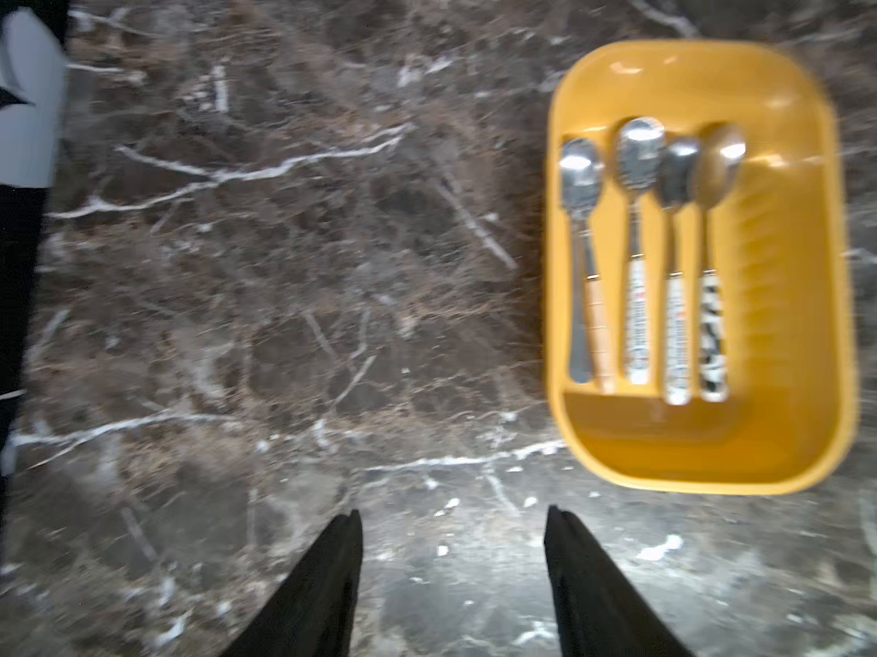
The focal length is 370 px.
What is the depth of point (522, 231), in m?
0.280
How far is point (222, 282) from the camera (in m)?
0.280
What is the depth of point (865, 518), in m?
0.255
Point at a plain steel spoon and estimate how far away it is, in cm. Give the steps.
Pixel: (641, 135)
Opposite edges: (624, 374), (641, 117)
Span in pixels = sqrt((641 - 624)**2 + (374 - 117)**2) = 258 px
True span ~ 16.9 cm
Distance from the camera = focal length * true span / span in pixels = 370 * 16.9 / 258 = 24.2 cm
